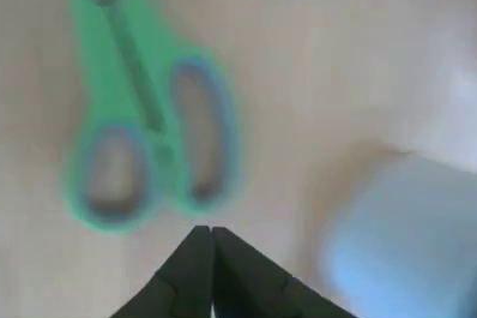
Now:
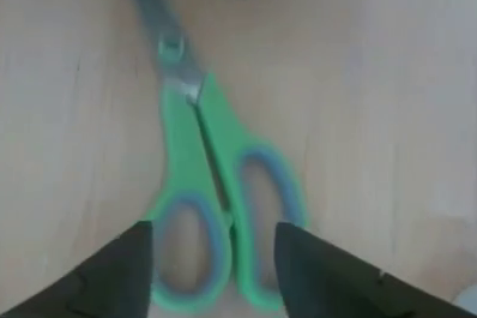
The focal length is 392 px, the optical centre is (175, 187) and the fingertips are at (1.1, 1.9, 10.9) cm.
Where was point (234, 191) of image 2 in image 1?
[165, 110]
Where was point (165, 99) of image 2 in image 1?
[78, 6]
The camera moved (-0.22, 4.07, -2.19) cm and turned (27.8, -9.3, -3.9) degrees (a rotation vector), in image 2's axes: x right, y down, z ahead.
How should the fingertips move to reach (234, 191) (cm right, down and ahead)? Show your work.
Same point in image 1: (165, 110)
Lens distortion: small
Corrected for the turn = (165, 110) rotated by (-27.8, 9.3, 3.9) degrees = (229, 307)
Parallax in y = 307 - 191 = 116 px
Pixels from centre = 307 - 187 = 120 px
Depth = (focal length * move down - pixels from centre * move ahead) / parallax = (392 * 4.07 - 120 * (-2.19)) / 116 = (1595.44 - (-262.8)) / 116 = 1858.24 / 116 = 16.0 cm
Right of the camera = (x - centre x) * depth / focal length = (234 - 175) * 16.0 / 392 = 2.4 cm
Down from the camera = (y - centre y) * depth / focal length = (191 - 187) * 16.0 / 392 = 0.2 cm
From the fingertips = (right, down, depth) - fingertips = (2.4, 0.2, 16.0) - (1.1, 1.9, 10.9) = (1.3, -1.7, 5.1) cm
Between the fingers? no
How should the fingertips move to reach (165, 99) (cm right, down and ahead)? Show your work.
Same point in image 1: (78, 6)
Lens distortion: small
Corrected for the turn = (78, 6) rotated by (-27.8, 9.3, 3.9) degrees = (155, 206)
Parallax in y = 206 - 99 = 107 px
Pixels from centre = 206 - 187 = 19 px
Depth = (focal length * move down - pixels from centre * move ahead) / parallax = (392 * 4.07 - 19 * (-2.19)) / 107 = (1595.44 - (-41.61)) / 107 = 1637.05 / 107 = 15.3 cm
Right of the camera = (x - centre x) * depth / focal length = (165 - 175) * 15.3 / 392 = -0.4 cm
Down from the camera = (y - centre y) * depth / focal length = (99 - 187) * 15.3 / 392 = -3.4 cm
From the fingertips = (right, down, depth) - fingertips = (-0.4, -3.4, 15.3) - (1.1, 1.9, 10.9) = (-1.5, -5.3, 4.4) cm
Between the fingers? no
